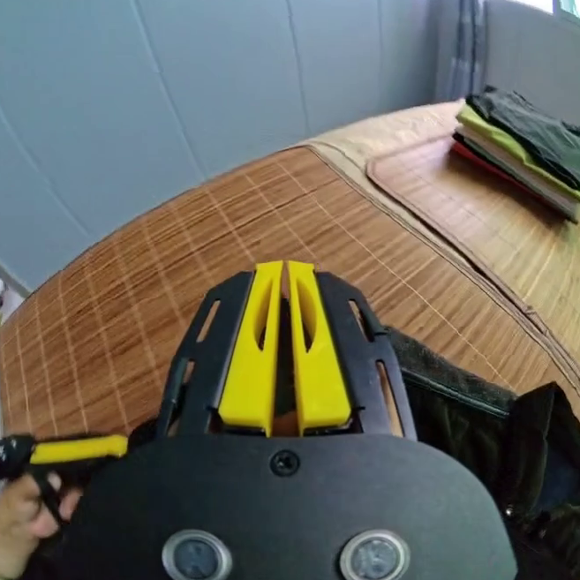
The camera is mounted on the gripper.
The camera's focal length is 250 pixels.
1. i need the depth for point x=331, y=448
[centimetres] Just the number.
4.9
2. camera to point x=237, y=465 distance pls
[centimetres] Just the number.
4.6
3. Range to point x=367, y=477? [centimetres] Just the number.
4.3
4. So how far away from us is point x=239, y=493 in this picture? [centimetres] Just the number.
4.1
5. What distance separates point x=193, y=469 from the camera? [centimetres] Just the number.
4.4
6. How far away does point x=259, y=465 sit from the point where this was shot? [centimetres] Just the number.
4.6
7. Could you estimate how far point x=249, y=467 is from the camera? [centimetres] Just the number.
4.5
